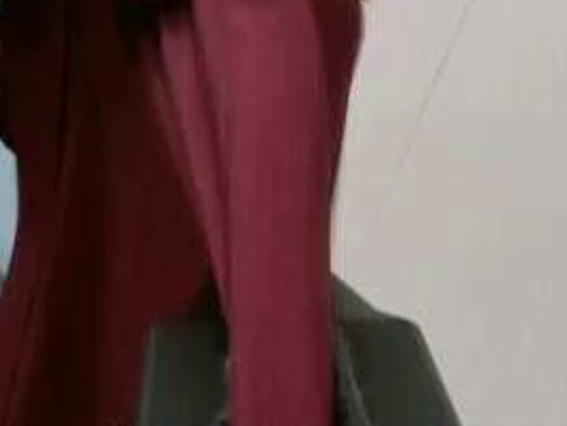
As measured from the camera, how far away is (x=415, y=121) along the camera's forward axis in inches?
30.14

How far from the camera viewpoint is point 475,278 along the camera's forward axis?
2.377ft

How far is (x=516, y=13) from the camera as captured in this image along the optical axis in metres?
0.687

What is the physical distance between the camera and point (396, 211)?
0.787 m

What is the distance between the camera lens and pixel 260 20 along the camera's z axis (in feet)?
0.392

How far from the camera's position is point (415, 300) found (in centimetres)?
77.1

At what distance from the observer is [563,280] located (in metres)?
0.662

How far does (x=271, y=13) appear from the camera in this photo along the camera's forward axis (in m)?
0.120
